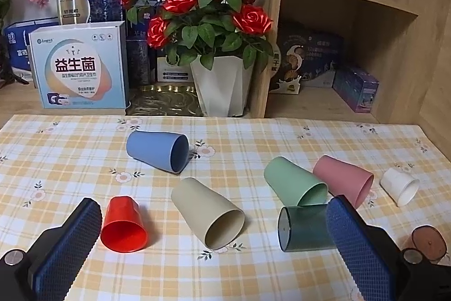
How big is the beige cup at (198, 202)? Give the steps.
Actual span ~ 11.7 cm
Opposite edges: (179, 183), (234, 238)
Span in pixels = sqrt((234 - 179)**2 + (238 - 183)**2) = 78 px
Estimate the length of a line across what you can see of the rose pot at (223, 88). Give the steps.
Actual span ~ 13.2 cm
Opposite edges: (195, 86), (249, 86)
Span in pixels = 249 - 195 = 54 px
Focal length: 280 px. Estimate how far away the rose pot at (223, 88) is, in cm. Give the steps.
Depth = focal length * actual span / span in pixels = 280 * 13.2 / 54 = 68.4 cm
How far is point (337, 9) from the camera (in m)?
0.882
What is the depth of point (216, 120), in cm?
68.2
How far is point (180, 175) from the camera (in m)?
0.505
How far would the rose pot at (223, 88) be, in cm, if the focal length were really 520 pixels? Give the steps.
Depth = focal length * actual span / span in pixels = 520 * 13.2 / 54 = 127.1 cm
